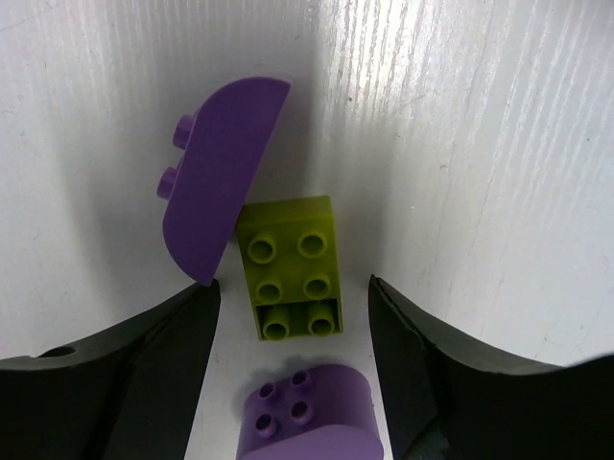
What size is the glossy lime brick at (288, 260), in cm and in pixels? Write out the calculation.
Physical size: about 4.9 cm
Edge pixels: (282, 201), (296, 335)
Size in the image = sqrt((296 - 282)^2 + (335 - 201)^2) = 135 px
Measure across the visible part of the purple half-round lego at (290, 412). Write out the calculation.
Physical size: about 5.7 cm
Edge pixels: (244, 412), (373, 412)
Size in the image = 373 - 244 = 129 px
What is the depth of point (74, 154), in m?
0.128
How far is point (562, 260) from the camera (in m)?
0.151
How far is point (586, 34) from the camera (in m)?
0.115
